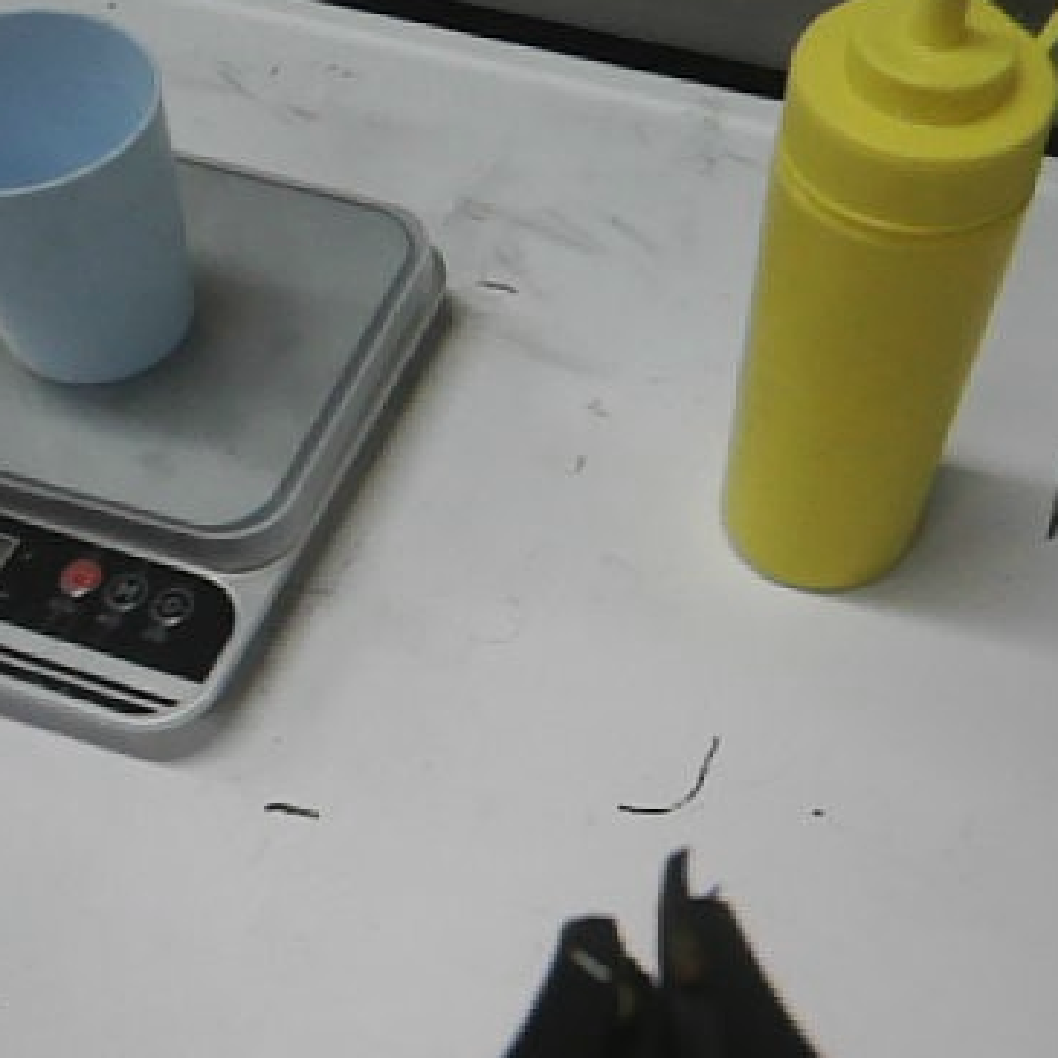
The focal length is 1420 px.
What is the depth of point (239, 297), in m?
0.455
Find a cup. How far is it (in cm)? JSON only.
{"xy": [27, 192], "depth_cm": 35.6}
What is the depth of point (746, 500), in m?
0.428
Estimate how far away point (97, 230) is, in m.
0.378
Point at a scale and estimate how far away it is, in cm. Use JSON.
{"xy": [114, 462], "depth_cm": 41.9}
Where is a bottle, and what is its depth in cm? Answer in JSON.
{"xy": [882, 302], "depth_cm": 34.1}
